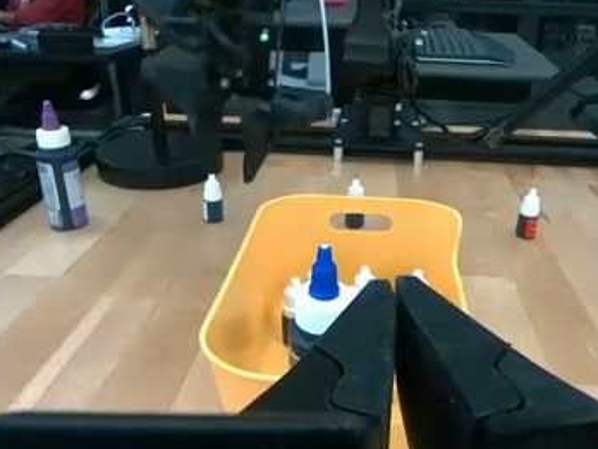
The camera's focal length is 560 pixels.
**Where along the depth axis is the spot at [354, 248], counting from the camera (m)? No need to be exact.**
Approximately 0.43 metres.

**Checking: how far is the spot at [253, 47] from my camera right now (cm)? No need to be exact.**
46 centimetres from the camera.

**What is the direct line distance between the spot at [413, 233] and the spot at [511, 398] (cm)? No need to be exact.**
36 centimetres

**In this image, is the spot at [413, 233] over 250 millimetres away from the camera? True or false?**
true

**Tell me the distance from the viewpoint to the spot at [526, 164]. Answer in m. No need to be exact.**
About 0.73 metres from the camera.

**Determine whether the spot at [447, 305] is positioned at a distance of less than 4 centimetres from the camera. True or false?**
false

